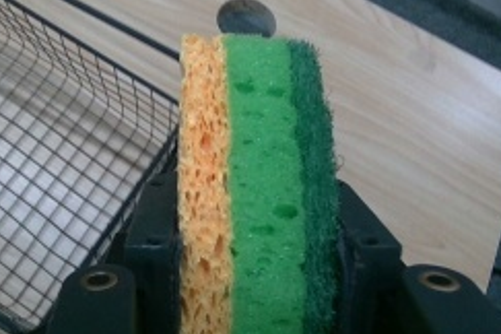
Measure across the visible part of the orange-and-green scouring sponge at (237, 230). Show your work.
True span ≈ 2.7 cm
Edges: (181, 230), (336, 231)
Span in the image = √((336 − 181)² + (231 − 230)²) = 155 px
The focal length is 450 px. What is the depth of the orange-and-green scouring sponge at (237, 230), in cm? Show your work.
Depth = focal length × true span ÷ span in the image = 450 × 2.7 ÷ 155 = 7.8 cm
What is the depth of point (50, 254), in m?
0.282
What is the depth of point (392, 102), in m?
0.359
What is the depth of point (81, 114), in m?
0.318
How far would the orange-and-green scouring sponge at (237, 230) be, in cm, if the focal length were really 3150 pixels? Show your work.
Depth = focal length × true span ÷ span in the image = 3150 × 2.7 ÷ 155 = 54.9 cm
